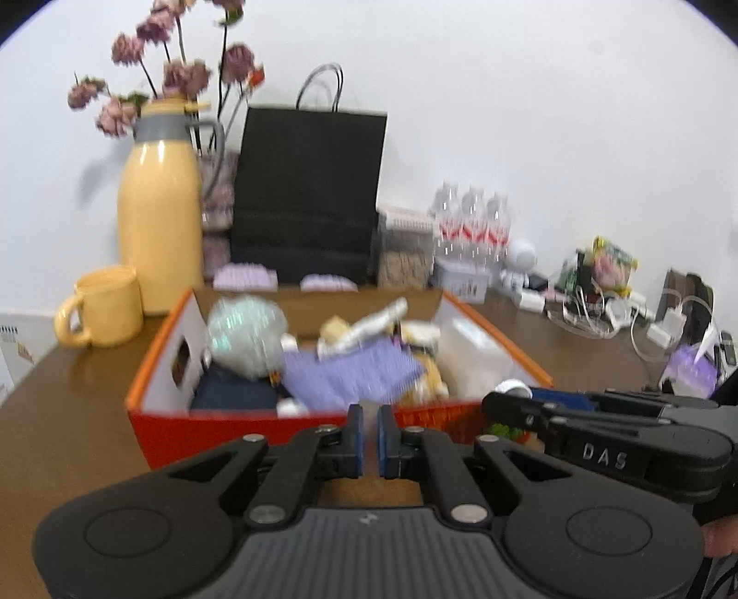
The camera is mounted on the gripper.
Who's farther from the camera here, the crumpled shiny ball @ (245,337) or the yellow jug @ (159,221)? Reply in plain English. Ranking the crumpled shiny ball @ (245,337) and the yellow jug @ (159,221) by depth, the farther comes out as the yellow jug.
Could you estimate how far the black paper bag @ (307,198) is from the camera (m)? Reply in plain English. The camera sees the black paper bag @ (307,198) at a depth of 0.561 meters.
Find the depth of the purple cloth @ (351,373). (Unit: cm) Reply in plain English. The distance from the camera to the purple cloth @ (351,373) is 27.6 centimeters.
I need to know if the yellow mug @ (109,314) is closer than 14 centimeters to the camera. No
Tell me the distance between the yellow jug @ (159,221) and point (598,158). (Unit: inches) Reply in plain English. As the crow flies, the yellow jug @ (159,221) to point (598,158) is 39.0 inches.
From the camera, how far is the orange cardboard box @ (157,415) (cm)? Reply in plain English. Seen from the camera, the orange cardboard box @ (157,415) lies at a depth of 17.3 centimeters.
